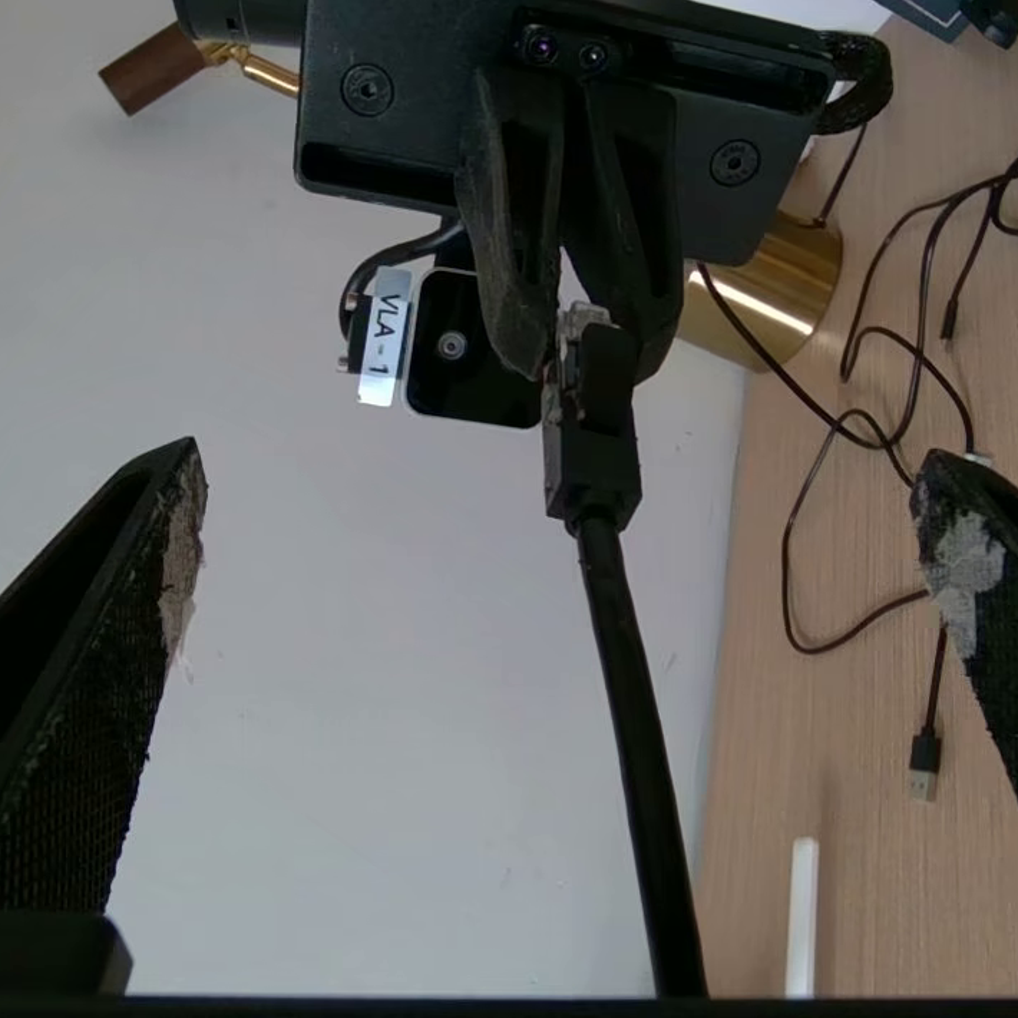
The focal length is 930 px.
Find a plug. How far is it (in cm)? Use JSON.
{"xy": [922, 762], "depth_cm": 41.9}
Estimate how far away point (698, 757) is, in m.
0.604
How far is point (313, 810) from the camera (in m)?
0.509
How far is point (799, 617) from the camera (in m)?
0.567
